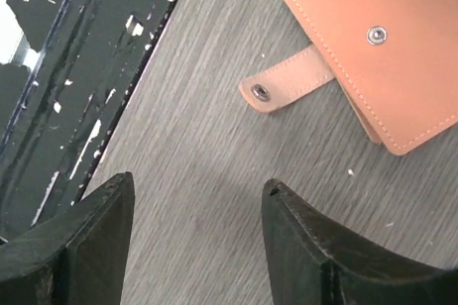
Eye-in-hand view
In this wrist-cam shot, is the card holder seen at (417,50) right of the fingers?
yes

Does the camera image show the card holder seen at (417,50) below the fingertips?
No.

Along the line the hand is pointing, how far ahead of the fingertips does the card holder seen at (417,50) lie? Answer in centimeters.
Looks like 7.2 cm.

